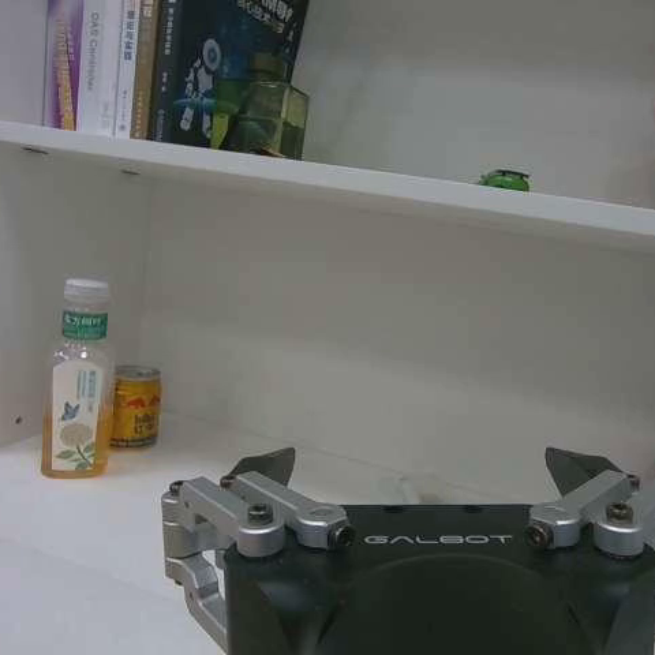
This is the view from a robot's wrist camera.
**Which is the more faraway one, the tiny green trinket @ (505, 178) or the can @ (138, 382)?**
the can

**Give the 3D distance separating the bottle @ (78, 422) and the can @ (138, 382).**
3.6 inches

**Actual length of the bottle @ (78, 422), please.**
8.0 inches

